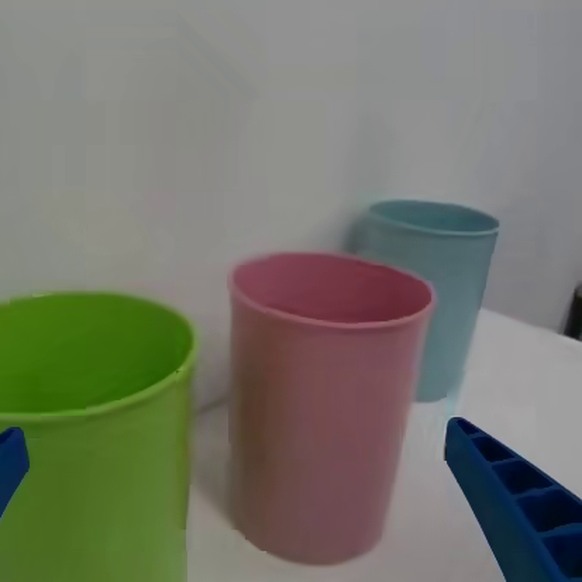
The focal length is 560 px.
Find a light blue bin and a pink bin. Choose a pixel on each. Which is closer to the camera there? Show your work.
Light blue bin: at (441, 265), depth ≈ 63.4 cm
Pink bin: at (323, 436), depth ≈ 40.9 cm
Depths: 40.9 < 63.4
Closer to the camera: pink bin
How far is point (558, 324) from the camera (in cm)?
142.2
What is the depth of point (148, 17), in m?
0.468
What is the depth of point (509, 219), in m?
1.048
